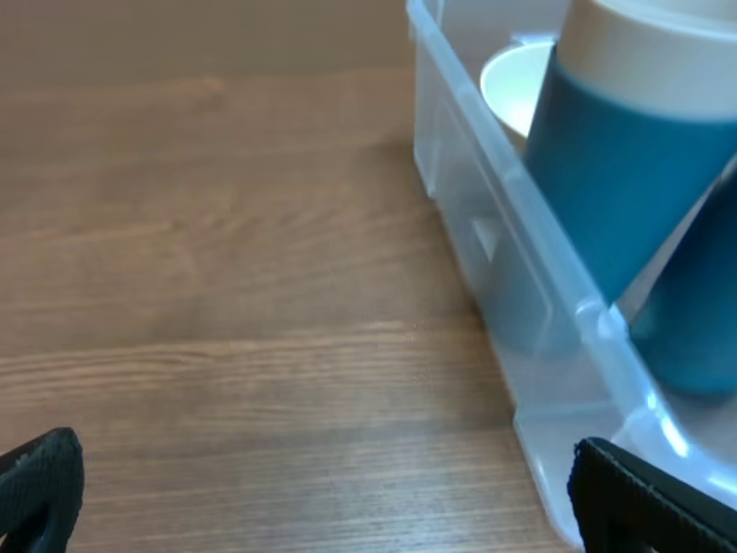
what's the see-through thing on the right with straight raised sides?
a clear storage bin
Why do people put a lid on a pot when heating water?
To keep heat in so it boils faster
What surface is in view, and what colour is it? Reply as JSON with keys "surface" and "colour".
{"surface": "wood-grain tabletop", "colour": "brown"}
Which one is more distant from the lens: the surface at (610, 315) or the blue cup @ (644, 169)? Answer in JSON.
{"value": "blue cup @ (644, 169)"}
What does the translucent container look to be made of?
It looks like it's made of clear plastic.
